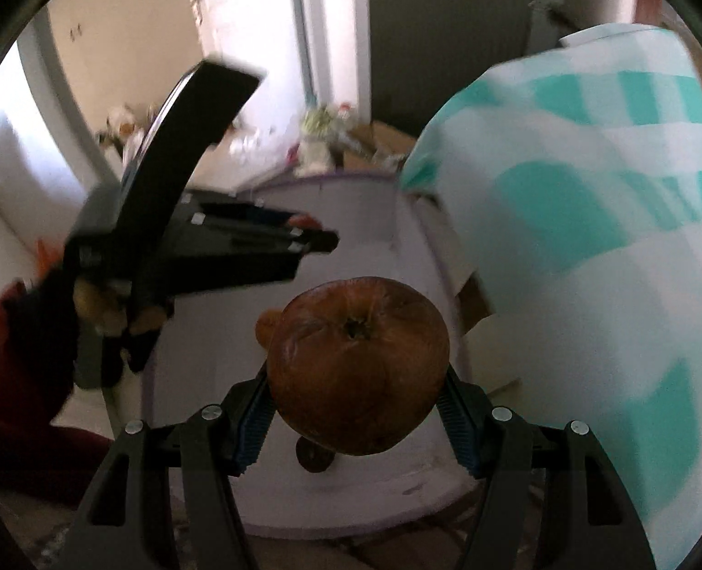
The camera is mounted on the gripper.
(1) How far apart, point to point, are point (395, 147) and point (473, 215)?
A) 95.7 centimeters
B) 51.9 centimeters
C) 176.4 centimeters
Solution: A
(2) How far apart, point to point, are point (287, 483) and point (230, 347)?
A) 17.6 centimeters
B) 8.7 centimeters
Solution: A
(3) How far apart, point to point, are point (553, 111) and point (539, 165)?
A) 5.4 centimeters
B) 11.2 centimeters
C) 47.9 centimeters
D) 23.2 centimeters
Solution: B
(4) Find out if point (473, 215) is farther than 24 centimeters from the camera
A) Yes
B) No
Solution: B
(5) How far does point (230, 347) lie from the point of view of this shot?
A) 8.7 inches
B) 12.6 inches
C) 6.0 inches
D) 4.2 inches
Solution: B
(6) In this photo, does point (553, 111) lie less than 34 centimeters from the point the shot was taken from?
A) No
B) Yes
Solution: B
